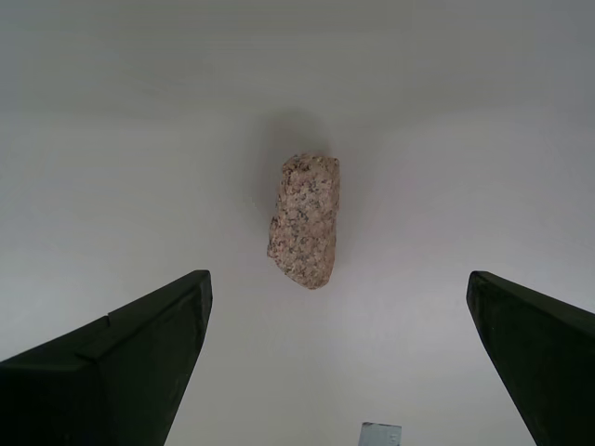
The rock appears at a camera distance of 6.3 inches.
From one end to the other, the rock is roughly 2.3 inches.
